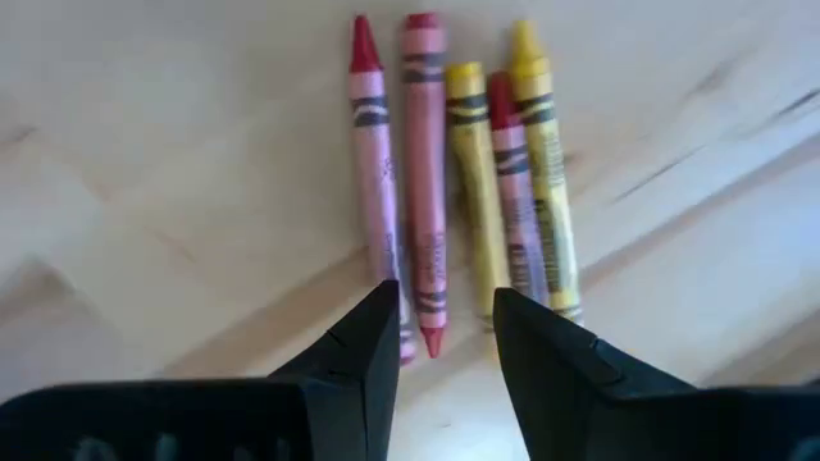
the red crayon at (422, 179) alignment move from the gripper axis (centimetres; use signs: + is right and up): (-1.0, 3.1)
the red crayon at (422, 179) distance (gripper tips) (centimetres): 3.3
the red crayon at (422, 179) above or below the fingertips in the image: above
